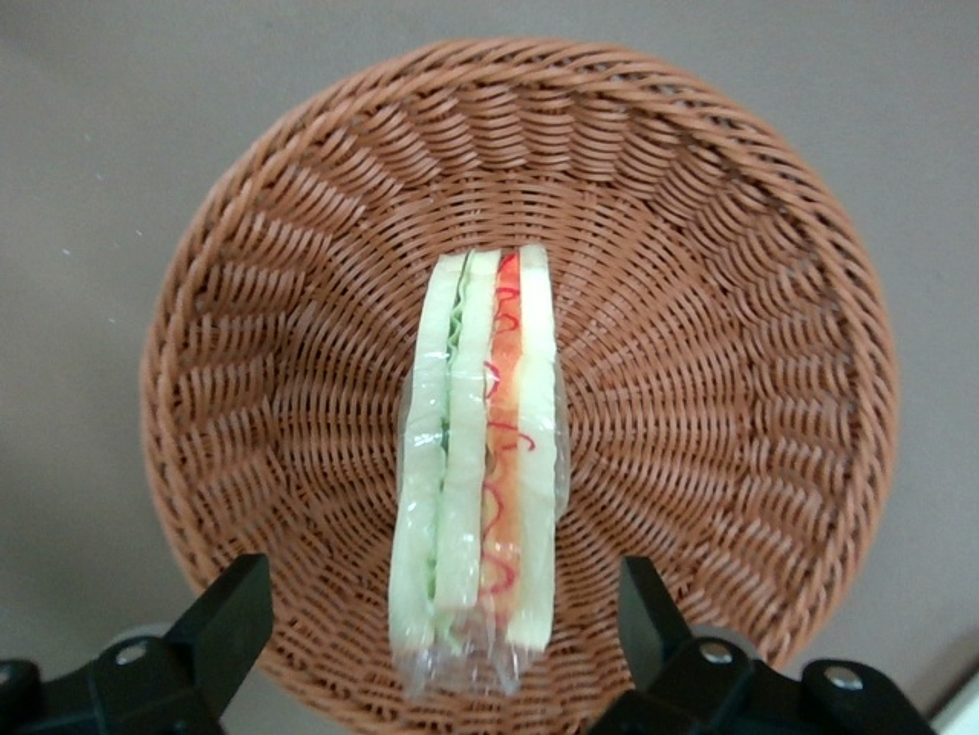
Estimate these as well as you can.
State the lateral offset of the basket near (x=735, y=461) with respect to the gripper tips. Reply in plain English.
The sideways correction needed to align the end effector with the basket near (x=735, y=461) is 12.4 cm right.
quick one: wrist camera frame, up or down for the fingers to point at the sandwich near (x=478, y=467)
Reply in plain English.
In the camera picture, the jaws need to travel toward the sandwich near (x=478, y=467) by going up.
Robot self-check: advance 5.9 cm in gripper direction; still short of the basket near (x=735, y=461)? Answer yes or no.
yes
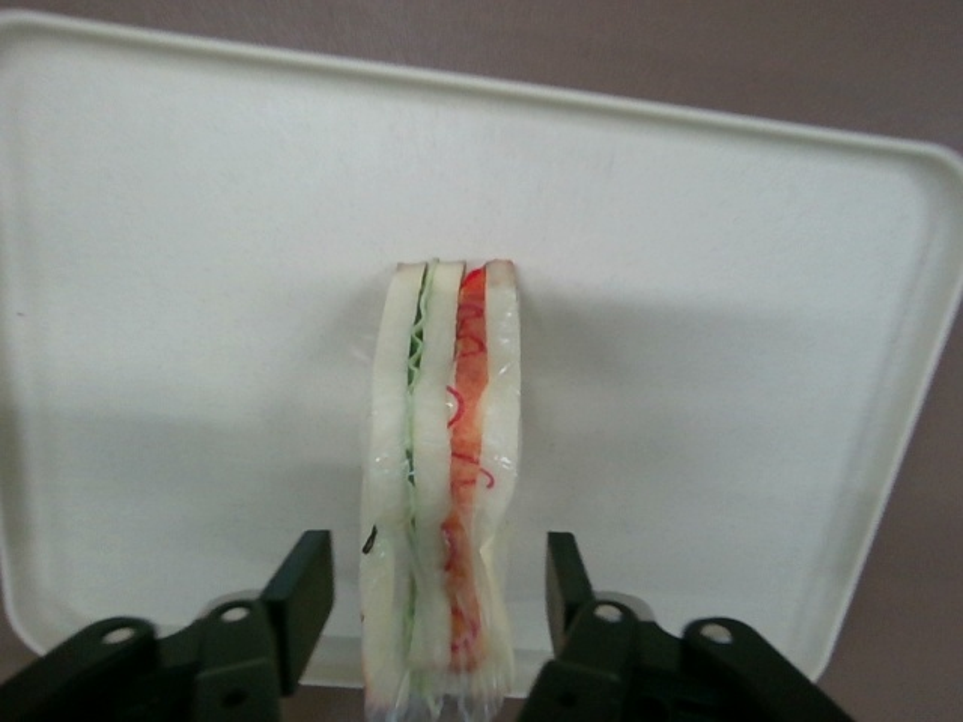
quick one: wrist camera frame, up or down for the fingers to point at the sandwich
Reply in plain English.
In the camera picture, the jaws need to travel toward the sandwich by going up.
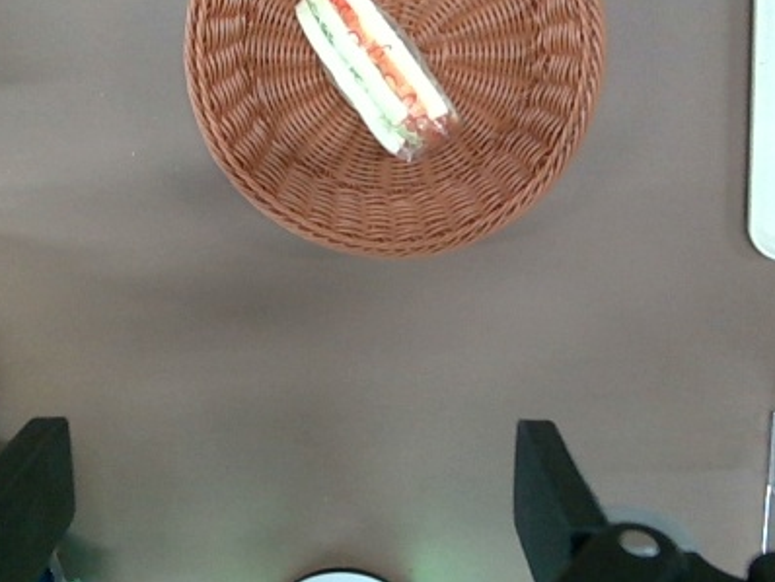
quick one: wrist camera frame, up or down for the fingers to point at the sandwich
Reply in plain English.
In the camera picture, the jaws need to travel toward the sandwich by going up.
